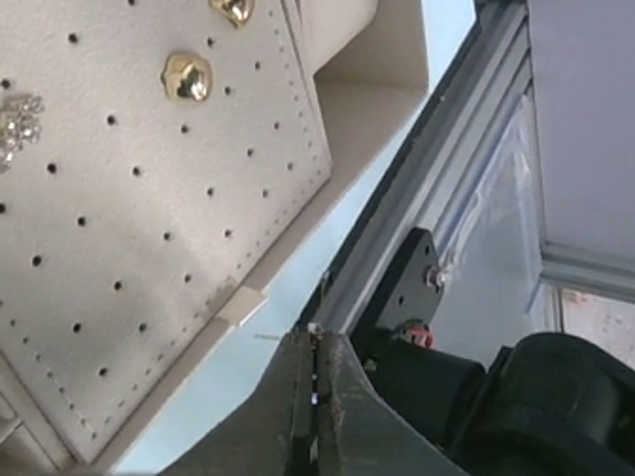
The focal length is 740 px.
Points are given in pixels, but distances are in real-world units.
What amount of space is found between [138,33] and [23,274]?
0.169ft

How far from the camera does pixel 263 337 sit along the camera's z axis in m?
0.344

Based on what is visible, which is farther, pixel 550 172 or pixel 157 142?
pixel 550 172

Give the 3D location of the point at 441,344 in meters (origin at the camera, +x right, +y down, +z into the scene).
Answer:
(0.090, 0.078, 0.533)

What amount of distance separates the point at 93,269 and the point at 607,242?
26.30 inches

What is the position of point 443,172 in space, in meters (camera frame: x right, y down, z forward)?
(0.082, -0.043, 0.486)

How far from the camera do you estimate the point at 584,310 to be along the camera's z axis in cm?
84.3

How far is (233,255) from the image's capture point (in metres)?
0.177

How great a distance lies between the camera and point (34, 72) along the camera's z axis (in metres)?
0.127

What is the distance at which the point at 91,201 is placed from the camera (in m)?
0.140

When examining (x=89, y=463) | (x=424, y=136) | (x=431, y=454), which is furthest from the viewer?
(x=424, y=136)

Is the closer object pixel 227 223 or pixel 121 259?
pixel 121 259

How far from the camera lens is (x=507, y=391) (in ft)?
1.168

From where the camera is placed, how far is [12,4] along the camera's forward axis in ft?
0.399

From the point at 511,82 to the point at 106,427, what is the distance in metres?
0.487

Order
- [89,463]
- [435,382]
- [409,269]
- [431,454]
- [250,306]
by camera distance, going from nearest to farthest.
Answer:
[431,454]
[89,463]
[250,306]
[435,382]
[409,269]

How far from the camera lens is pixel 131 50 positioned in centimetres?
14.4

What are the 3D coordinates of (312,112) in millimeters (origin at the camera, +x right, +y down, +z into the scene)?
(-1, -33, 197)

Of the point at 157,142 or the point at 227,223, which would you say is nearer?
the point at 157,142

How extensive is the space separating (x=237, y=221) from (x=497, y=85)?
0.411 meters

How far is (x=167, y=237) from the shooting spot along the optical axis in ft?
0.523

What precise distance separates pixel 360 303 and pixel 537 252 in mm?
356

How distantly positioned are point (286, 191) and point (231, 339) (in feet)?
0.472
